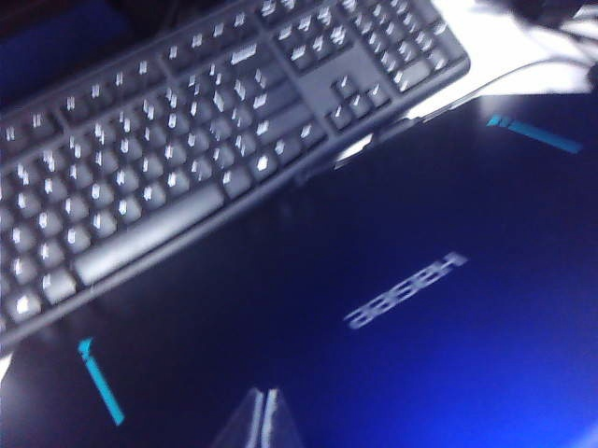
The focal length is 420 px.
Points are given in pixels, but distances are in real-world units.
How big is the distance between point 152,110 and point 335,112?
138 mm

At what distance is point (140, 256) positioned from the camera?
0.945 feet

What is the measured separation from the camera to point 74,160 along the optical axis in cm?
29.5

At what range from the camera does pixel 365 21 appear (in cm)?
35.4

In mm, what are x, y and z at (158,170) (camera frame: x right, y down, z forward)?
(-106, -39, 302)

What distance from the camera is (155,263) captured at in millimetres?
286

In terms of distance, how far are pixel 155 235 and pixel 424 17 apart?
28.5 centimetres

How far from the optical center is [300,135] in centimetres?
32.7

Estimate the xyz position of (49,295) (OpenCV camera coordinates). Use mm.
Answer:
(-166, 45, 276)

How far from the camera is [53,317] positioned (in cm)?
27.3

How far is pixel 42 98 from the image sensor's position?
0.987ft

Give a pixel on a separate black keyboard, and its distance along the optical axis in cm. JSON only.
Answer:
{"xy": [201, 139], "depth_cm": 31.2}

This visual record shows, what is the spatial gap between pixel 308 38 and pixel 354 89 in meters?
0.055

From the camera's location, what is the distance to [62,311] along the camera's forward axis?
27.4cm

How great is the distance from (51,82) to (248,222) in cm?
18.9
